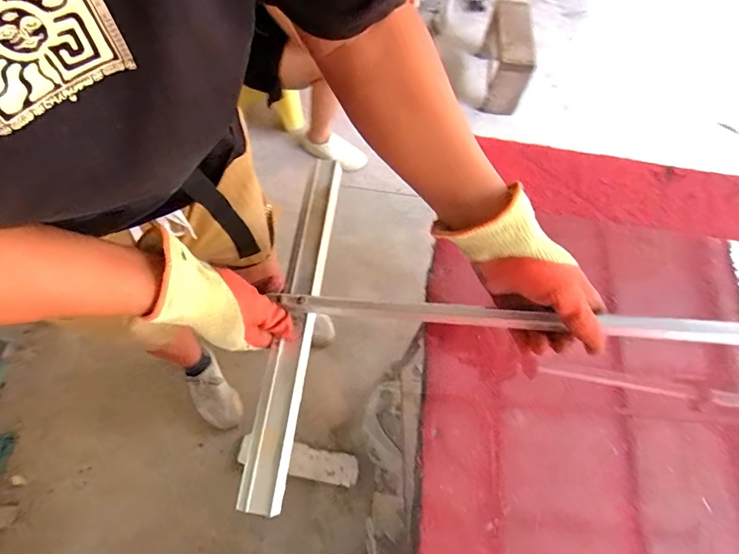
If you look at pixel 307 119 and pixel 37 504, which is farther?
pixel 307 119

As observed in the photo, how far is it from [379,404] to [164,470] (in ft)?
2.085

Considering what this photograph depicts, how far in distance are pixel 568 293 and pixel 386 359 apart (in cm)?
94.0

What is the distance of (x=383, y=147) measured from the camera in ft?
1.354

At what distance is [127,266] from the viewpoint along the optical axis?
389 millimetres

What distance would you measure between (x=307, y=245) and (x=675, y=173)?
0.587 m

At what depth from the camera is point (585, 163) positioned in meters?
0.650

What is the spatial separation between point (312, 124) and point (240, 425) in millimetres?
1067

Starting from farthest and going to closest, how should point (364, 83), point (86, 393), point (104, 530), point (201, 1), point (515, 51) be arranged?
point (515, 51) > point (86, 393) > point (104, 530) > point (364, 83) > point (201, 1)

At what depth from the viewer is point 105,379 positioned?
1.256m

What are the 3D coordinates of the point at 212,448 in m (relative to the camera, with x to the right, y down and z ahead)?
(-0.455, 0.495, 1.218)

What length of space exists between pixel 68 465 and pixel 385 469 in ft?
2.904

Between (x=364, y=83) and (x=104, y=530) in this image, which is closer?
(x=364, y=83)

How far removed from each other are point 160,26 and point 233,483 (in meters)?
1.210

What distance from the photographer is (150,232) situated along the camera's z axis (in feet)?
1.432

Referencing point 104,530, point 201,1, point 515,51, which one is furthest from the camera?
point 515,51

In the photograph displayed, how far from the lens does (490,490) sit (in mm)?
2270

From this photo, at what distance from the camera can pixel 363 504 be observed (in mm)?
1181

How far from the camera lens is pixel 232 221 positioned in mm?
510

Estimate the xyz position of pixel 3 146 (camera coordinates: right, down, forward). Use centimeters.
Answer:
(-21.4, -7.7, 24.4)

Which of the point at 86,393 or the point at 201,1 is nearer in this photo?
the point at 201,1

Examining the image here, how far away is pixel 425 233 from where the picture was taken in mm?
1463

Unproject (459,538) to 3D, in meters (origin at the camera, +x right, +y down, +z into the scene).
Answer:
(0.468, 1.361, 2.183)
